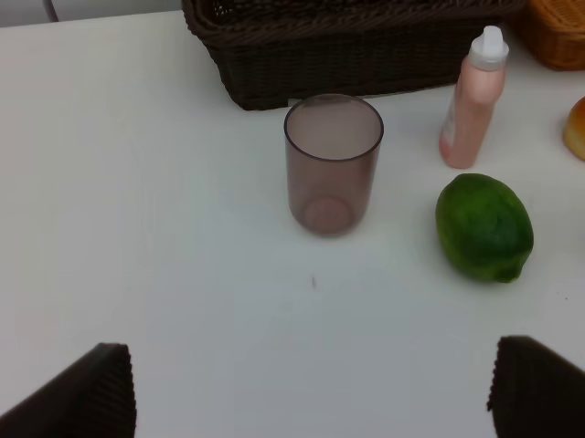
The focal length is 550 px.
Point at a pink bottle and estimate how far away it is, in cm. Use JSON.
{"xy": [480, 84], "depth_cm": 43.9}
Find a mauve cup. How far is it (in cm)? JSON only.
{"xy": [334, 131], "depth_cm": 43.6}
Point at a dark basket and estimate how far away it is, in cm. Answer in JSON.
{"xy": [279, 50], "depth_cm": 49.7}
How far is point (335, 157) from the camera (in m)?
0.45
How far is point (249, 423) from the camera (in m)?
0.37
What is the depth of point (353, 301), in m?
0.43
